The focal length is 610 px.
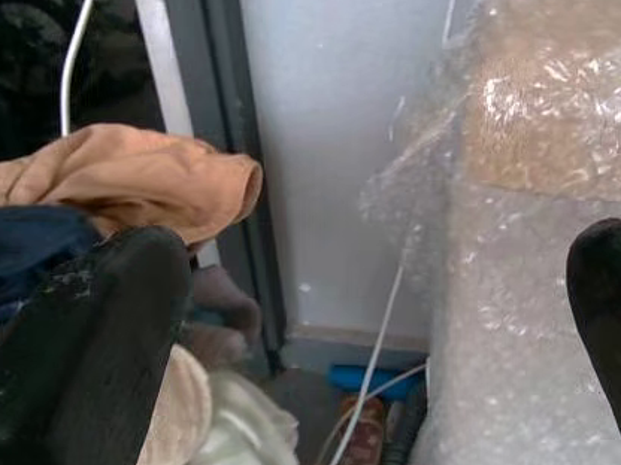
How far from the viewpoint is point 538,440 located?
0.934 ft

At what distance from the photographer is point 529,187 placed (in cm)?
22.5

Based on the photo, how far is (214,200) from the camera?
0.457 meters

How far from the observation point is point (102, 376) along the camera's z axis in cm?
7.0

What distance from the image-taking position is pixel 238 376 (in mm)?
380

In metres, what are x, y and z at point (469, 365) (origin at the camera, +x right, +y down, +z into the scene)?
(0.074, 0.062, 0.280)

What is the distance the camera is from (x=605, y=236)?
0.093m

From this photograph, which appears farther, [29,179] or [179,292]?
[29,179]

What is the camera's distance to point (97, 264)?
0.079 meters

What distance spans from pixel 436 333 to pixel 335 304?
2.400 ft

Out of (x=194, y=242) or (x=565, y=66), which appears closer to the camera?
(x=565, y=66)

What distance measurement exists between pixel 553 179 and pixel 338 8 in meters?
0.595

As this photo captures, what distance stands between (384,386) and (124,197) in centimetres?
66.9

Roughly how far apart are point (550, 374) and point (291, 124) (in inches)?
25.59

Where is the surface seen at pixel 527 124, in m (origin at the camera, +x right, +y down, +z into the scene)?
(0.079, -0.039, 0.216)

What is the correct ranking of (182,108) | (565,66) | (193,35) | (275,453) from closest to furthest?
(565,66) < (275,453) < (193,35) < (182,108)

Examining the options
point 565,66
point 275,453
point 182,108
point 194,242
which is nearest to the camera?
point 565,66

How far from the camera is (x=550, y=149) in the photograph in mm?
216

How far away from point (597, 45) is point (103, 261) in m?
0.189

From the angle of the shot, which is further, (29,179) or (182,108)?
(182,108)

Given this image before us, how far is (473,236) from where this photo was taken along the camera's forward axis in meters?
0.246

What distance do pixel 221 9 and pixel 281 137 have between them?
0.651 ft

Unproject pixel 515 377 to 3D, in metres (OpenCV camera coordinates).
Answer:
(0.092, 0.065, 0.270)
